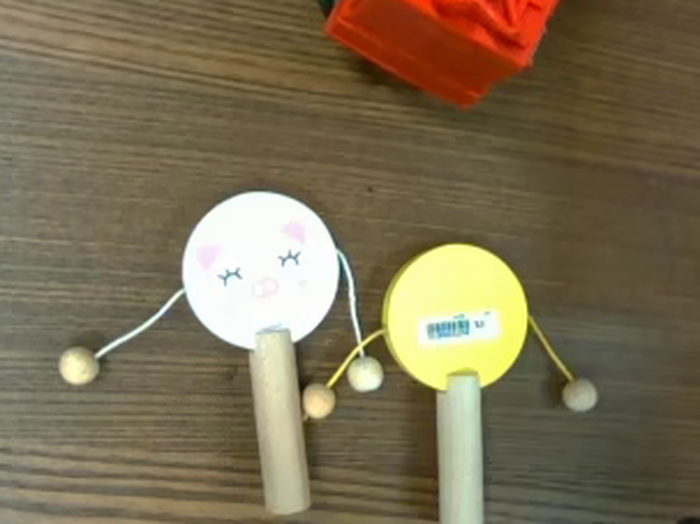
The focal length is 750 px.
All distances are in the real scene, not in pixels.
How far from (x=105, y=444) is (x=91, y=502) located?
0.019 m

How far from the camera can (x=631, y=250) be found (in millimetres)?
282

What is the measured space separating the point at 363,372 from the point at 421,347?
21 millimetres

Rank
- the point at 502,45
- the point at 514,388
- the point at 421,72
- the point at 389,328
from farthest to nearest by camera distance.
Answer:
the point at 514,388 → the point at 389,328 → the point at 421,72 → the point at 502,45

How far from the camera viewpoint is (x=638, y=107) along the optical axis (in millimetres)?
281

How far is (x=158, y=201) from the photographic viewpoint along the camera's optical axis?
0.237 metres

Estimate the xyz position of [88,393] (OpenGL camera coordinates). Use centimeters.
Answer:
(-8.3, -4.2, -23.3)

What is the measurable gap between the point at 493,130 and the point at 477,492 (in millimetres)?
124

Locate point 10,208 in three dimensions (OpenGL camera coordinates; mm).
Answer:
(-105, 16, -225)

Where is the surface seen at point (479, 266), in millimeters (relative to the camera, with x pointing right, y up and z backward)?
(43, -2, -256)

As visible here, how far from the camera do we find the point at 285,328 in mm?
237

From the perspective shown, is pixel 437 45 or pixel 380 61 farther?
pixel 380 61

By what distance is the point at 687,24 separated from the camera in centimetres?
28.5

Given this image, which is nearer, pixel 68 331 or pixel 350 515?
pixel 68 331

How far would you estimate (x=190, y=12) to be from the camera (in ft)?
0.781

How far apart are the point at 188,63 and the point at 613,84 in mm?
151

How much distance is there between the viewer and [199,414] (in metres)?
0.242

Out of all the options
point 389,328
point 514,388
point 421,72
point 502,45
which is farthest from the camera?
point 514,388

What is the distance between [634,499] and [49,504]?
0.691 feet

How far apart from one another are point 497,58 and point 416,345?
9.8 centimetres

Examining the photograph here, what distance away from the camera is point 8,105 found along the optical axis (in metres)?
0.224

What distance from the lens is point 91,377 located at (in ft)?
0.743
